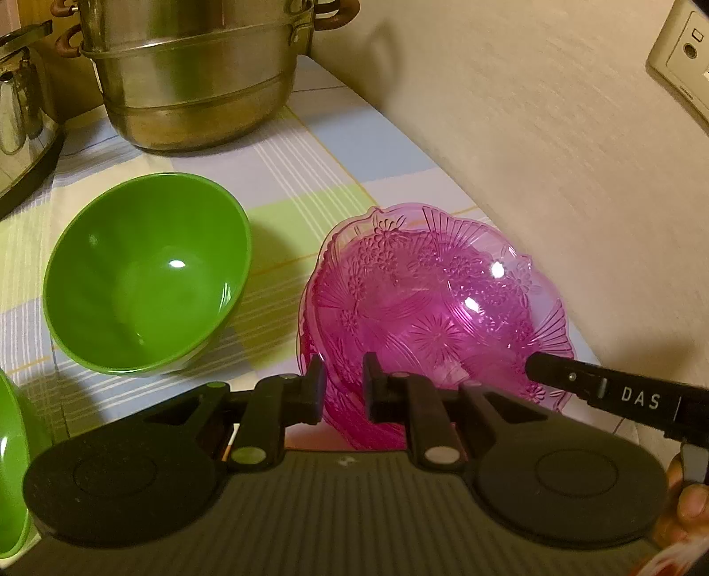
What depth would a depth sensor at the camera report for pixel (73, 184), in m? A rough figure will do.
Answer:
0.29 m
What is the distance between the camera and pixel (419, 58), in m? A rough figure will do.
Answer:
0.35 m
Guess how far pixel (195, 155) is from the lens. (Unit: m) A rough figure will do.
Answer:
0.34 m
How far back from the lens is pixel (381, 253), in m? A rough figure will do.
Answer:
0.23 m
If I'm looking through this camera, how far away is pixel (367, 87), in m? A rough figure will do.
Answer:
0.46 m
